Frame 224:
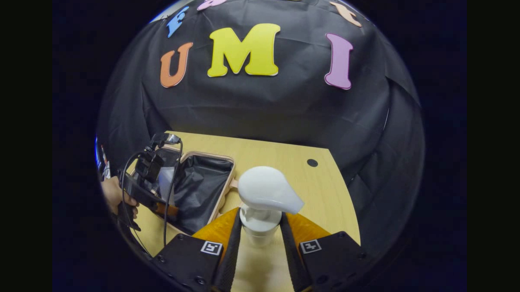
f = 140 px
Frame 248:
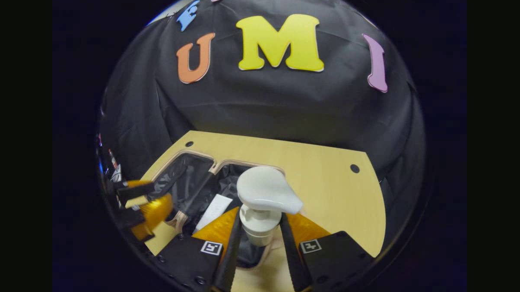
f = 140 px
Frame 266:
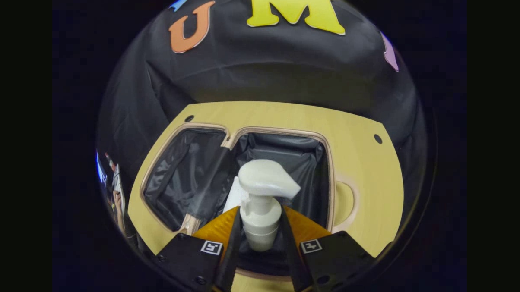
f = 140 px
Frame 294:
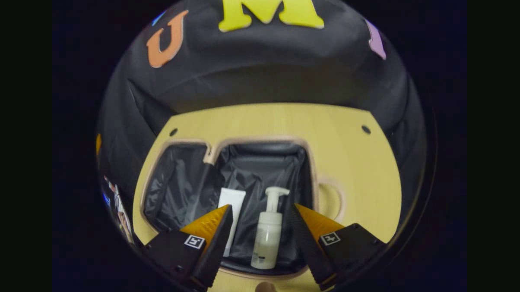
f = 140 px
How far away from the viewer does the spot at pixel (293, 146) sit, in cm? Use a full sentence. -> The distance between the camera and the spot at pixel (293, 146) comes out to 31.2 cm.
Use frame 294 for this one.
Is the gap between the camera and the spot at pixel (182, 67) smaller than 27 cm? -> Nope.
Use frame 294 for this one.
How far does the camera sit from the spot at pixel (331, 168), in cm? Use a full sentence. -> The camera sees the spot at pixel (331, 168) at a depth of 34.2 cm.
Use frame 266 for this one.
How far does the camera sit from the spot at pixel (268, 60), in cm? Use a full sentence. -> In camera coordinates, the spot at pixel (268, 60) has a depth of 44.5 cm.
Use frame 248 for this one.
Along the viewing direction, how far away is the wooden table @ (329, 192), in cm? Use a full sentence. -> The estimated depth of the wooden table @ (329, 192) from the camera is 40.4 cm.
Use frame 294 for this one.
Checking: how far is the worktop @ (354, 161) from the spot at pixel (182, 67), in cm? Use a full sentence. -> Taking depth into account, the worktop @ (354, 161) and the spot at pixel (182, 67) are 64.2 cm apart.
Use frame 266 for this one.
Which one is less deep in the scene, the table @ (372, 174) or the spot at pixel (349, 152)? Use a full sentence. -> For the table @ (372, 174) versus the spot at pixel (349, 152), closer to the camera is the table @ (372, 174).
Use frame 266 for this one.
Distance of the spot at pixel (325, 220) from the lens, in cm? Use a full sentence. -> The spot at pixel (325, 220) has a depth from the camera of 18.8 cm.
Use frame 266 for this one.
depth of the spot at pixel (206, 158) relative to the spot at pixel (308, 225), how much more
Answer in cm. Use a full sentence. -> Along the viewing axis, the spot at pixel (206, 158) lies beyond the spot at pixel (308, 225) by 26.0 cm.
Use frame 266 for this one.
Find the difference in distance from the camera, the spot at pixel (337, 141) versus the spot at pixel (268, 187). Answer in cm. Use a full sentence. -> With the spot at pixel (268, 187) set to zero depth, the spot at pixel (337, 141) sits at 31.1 cm.
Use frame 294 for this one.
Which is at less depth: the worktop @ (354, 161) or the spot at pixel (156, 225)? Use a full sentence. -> Out of the worktop @ (354, 161) and the spot at pixel (156, 225), closest to the camera is the spot at pixel (156, 225).
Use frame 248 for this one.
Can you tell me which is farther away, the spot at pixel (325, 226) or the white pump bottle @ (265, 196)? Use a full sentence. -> Of the spot at pixel (325, 226) and the white pump bottle @ (265, 196), the more distant from the viewpoint is the spot at pixel (325, 226).
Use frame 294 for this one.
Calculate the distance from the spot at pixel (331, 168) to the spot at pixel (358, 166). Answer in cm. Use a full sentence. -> The distance of the spot at pixel (331, 168) from the spot at pixel (358, 166) is about 9.4 cm.
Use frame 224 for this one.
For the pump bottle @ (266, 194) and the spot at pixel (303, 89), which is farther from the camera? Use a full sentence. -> Of the pump bottle @ (266, 194) and the spot at pixel (303, 89), the more remote from the camera is the spot at pixel (303, 89).
